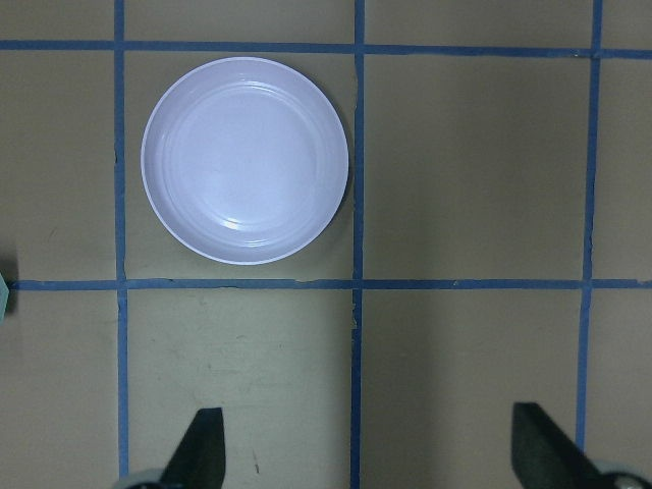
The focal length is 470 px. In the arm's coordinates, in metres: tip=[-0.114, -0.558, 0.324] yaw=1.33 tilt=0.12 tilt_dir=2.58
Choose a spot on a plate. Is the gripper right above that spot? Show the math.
Plate: pixel (246, 153)
Where the gripper would land: (332, 301)
Gap right in the picture ≈ -0.084 m
Gap up in the picture ≈ 0.154 m
Picture right, in the arm's axes = (cos(yaw), sin(yaw)) = (cos(1.33), sin(1.33)) = (0.238, 0.971)
Picture up, in the arm's axes = (-sin(yaw), cos(yaw)) = (-0.971, 0.238)
Move = gap right × picture right + gap up × picture up = -0.084 × (0.238, 0.971) + 0.154 × (-0.971, 0.238) = (-0.170, -0.045) m
Target = tip + move = (-0.114, -0.558) + (-0.170, -0.045) = (-0.284, -0.603) m
Length of the move = √((-0.170)² + (-0.045)²) = 0.176 m
Lined up (within 0.02 m)? 0.176 ≥ 0.02, so no
